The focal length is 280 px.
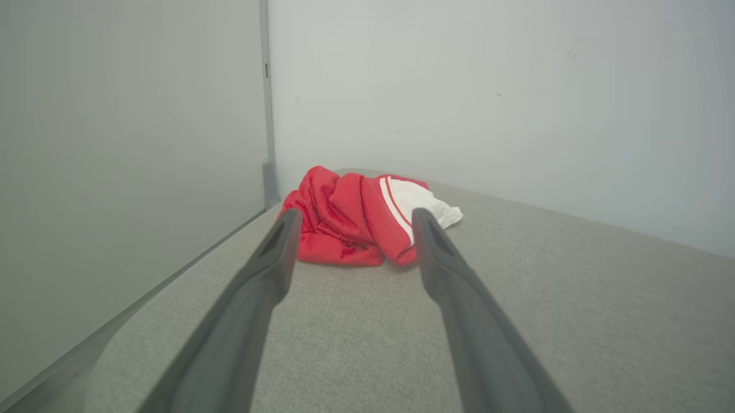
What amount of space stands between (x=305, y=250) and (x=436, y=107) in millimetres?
495

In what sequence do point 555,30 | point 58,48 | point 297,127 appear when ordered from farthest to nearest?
point 297,127 → point 555,30 → point 58,48

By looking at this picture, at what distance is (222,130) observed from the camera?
697 mm

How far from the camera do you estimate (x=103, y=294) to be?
52.3 centimetres

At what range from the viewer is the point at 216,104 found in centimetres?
66.2

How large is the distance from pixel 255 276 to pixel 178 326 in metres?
0.255

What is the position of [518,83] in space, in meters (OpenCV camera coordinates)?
(0.317, -0.236, 0.571)

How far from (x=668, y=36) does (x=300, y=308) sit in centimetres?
73.1

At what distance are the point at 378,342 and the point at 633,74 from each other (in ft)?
2.128

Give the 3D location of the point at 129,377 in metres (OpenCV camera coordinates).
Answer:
(-0.199, 0.152, 0.227)

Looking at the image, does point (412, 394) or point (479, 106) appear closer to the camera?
point (412, 394)

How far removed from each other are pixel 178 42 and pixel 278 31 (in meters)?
0.269

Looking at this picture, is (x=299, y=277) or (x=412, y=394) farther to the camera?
(x=299, y=277)

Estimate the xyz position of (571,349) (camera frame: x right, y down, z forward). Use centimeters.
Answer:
(17.9, 13.1, 23.5)

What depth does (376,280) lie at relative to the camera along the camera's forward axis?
29.8 centimetres

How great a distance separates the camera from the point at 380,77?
2.216 feet

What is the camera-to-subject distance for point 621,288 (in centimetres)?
30.0

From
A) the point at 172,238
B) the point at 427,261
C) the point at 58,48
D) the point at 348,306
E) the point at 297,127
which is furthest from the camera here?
the point at 297,127

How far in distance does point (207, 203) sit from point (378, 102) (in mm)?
502

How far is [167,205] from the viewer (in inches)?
24.04

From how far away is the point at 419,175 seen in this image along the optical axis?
73.3cm

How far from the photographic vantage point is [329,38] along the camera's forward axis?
686mm

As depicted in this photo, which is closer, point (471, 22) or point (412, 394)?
point (412, 394)
